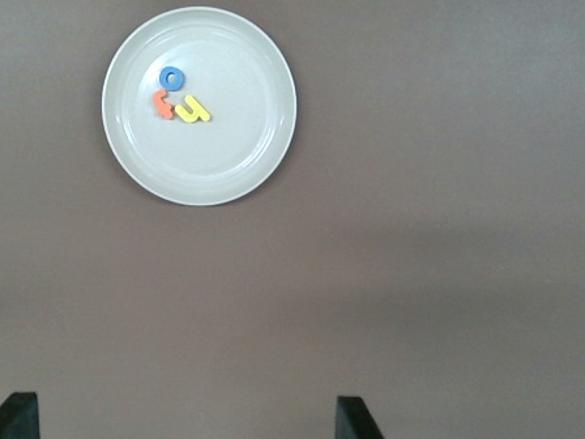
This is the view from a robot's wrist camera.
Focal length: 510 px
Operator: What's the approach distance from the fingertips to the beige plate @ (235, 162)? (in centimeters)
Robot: around 39.1 cm
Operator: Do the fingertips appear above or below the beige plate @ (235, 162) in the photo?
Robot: below
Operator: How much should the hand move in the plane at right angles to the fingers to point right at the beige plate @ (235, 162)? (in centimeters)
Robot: 2.6 cm to the right; 8.0 cm up
